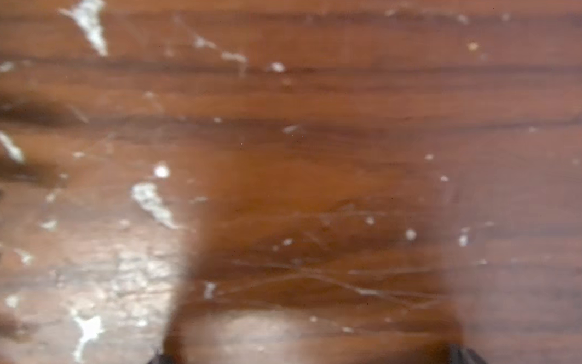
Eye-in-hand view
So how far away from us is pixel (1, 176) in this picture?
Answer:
approx. 8.4 centimetres
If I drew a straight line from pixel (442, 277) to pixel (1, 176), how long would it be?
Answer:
approx. 10.6 centimetres
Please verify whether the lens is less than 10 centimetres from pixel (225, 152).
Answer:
yes
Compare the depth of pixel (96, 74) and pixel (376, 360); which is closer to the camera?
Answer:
pixel (96, 74)
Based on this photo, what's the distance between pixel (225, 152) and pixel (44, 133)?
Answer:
approx. 4.0 centimetres
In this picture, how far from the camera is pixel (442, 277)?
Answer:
approx. 9.2 centimetres
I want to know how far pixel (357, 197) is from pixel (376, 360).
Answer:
approx. 4.4 centimetres
